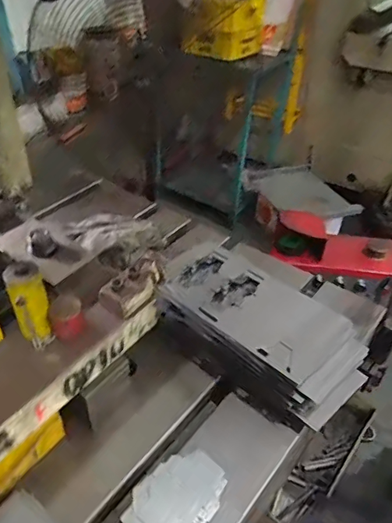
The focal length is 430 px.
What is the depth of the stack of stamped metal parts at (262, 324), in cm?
64.0
